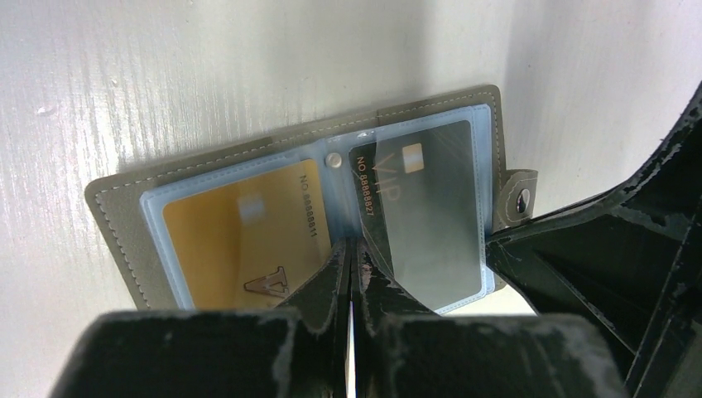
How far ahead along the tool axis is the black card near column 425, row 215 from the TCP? approx. 0.4 inches
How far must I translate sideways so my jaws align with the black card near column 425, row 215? 1.2 inches to the right
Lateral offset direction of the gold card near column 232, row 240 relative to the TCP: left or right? left
